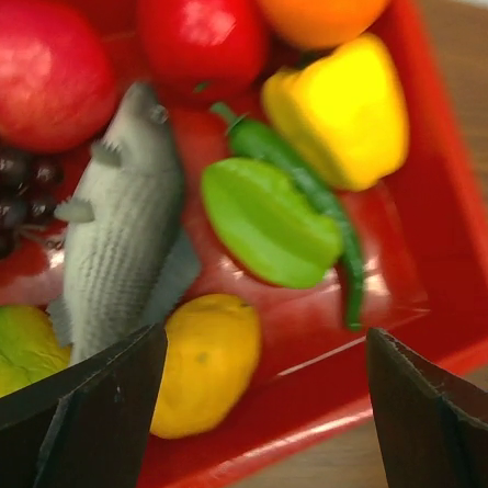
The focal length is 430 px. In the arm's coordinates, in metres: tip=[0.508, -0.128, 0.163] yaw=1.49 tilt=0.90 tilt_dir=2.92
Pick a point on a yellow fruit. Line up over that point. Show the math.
Yellow fruit: at (205, 358)
Spot straight below the gripper: (241, 317)
Gap right in the image ~ -0.019 m
Gap up in the image ~ -0.021 m
Image right, in the arm's axes = (cos(yaw), sin(yaw)) = (cos(1.49), sin(1.49)) = (0.081, 0.997)
Image up, in the arm's axes = (-sin(yaw), cos(yaw)) = (-0.997, 0.081)
Move = gap right * image right + gap up * image up = -0.019 * (0.081, 0.997) + (-0.021) * (-0.997, 0.081) = (0.019, -0.021) m
New position = tip + move = (0.508, -0.128) + (0.019, -0.021) = (0.527, -0.149) m
Length of the move = sqrt(0.019**2 + (-0.021)**2) = 0.028 m
Lined up already (within 0.02 m)? 0.028 >= 0.02, so no
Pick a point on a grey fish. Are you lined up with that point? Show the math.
Grey fish: at (122, 241)
Spot straight below the gripper: (241, 317)
Gap right in the image ~ -0.066 m
Gap up in the image ~ 0.042 m
Image right, in the arm's axes = (cos(yaw), sin(yaw)) = (cos(1.49), sin(1.49)) = (0.081, 0.997)
Image up, in the arm's axes = (-sin(yaw), cos(yaw)) = (-0.997, 0.081)
Move = gap right * image right + gap up * image up = -0.066 * (0.081, 0.997) + 0.042 * (-0.997, 0.081) = (-0.047, -0.062) m
New position = tip + move = (0.508, -0.128) + (-0.047, -0.062) = (0.461, -0.190) m
Length of the move = sqrt((-0.047)**2 + (-0.062)**2) = 0.078 m
Lined up (within 0.02 m)? 0.078 >= 0.02, so no
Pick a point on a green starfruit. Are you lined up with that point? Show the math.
Green starfruit: at (264, 220)
Spot straight below the gripper: (241, 317)
Gap right in the image ~ 0.013 m
Gap up in the image ~ 0.055 m
Image right, in the arm's axes = (cos(yaw), sin(yaw)) = (cos(1.49), sin(1.49)) = (0.081, 0.997)
Image up, in the arm's axes = (-sin(yaw), cos(yaw)) = (-0.997, 0.081)
Move = gap right * image right + gap up * image up = 0.013 * (0.081, 0.997) + 0.055 * (-0.997, 0.081) = (-0.054, 0.017) m
New position = tip + move = (0.508, -0.128) + (-0.054, 0.017) = (0.454, -0.111) m
Length of the move = sqrt((-0.054)**2 + 0.017**2) = 0.057 m
Lined up (within 0.02 m)? 0.057 >= 0.02, so no
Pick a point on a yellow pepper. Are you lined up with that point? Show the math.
Yellow pepper: at (342, 111)
Spot straight below the gripper: (241, 317)
Gap right in the image ~ 0.056 m
Gap up in the image ~ 0.118 m
Image right, in the arm's axes = (cos(yaw), sin(yaw)) = (cos(1.49), sin(1.49)) = (0.081, 0.997)
Image up, in the arm's axes = (-sin(yaw), cos(yaw)) = (-0.997, 0.081)
Move = gap right * image right + gap up * image up = 0.056 * (0.081, 0.997) + 0.118 * (-0.997, 0.081) = (-0.113, 0.065) m
New position = tip + move = (0.508, -0.128) + (-0.113, 0.065) = (0.395, -0.063) m
Length of the move = sqrt((-0.113)**2 + 0.065**2) = 0.130 m
Lined up (within 0.02 m)? 0.130 >= 0.02, so no
